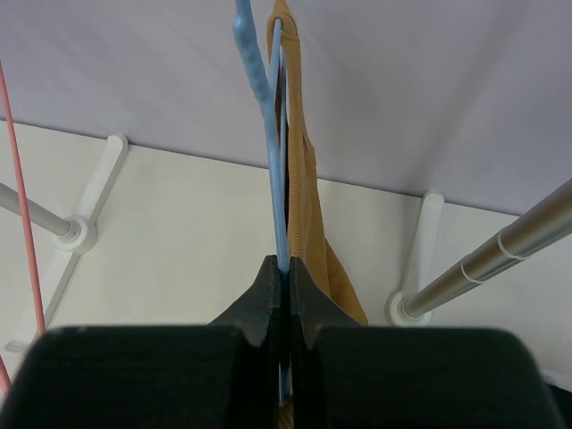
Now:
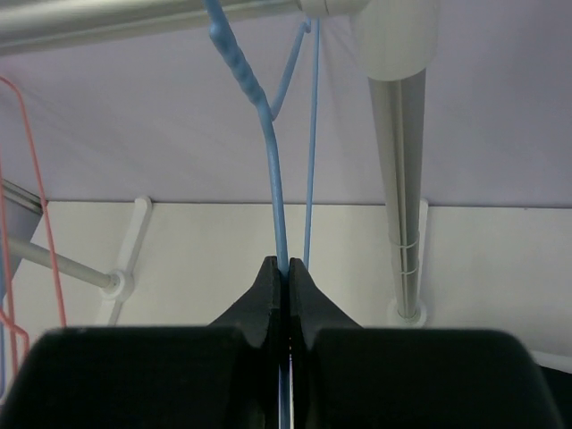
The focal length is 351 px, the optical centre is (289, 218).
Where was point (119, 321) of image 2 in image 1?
[74, 276]
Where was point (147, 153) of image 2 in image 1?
[142, 82]
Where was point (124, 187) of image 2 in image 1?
[98, 118]
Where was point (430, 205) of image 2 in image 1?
[445, 201]
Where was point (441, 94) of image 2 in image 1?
[527, 82]
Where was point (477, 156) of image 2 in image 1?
[521, 159]
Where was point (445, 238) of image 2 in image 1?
[455, 237]
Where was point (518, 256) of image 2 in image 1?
[524, 267]
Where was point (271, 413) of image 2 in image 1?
on the gripper
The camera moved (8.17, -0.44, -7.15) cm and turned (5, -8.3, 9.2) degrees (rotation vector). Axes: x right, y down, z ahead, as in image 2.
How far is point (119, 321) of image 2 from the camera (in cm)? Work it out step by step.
Same point in image 1: (74, 276)
Lens distortion: small
Without the rotation = (74, 276) rotated by (-5, 8.3, -9.2) degrees = (148, 331)
Shift in x = 148 - 119 = 29 px
Pixels from centre = 148 - 289 = -141 px
Depth = (focal length * move right - pixels from centre * move ahead) / shift = (351 * 8.17 - (-141) * (-7.15)) / 29 = (2867.67 - 1008.15) / 29 = 1859.52 / 29 = 64.1 cm
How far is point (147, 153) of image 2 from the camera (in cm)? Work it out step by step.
Same point in image 1: (142, 82)
Lens distortion: small
Without the rotation = (142, 82) rotated by (-5, 8.3, -9.2) degrees = (186, 141)
Shift in x = 186 - 147 = 39 px
Pixels from centre = 186 - 289 = -103 px
Depth = (focal length * move right - pixels from centre * move ahead) / shift = (351 * 8.17 - (-103) * (-7.15)) / 39 = (2867.67 - 736.45) / 39 = 2131.22 / 39 = 54.6 cm
